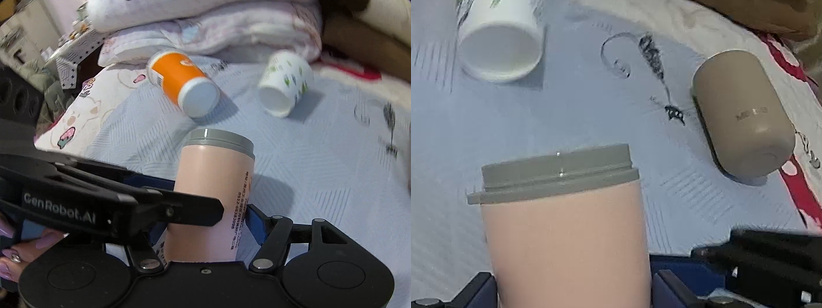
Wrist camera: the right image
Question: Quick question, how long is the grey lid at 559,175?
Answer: 5.0 centimetres

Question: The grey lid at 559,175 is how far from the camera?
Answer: 13.9 centimetres

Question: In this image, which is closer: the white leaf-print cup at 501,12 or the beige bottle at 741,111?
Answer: the white leaf-print cup

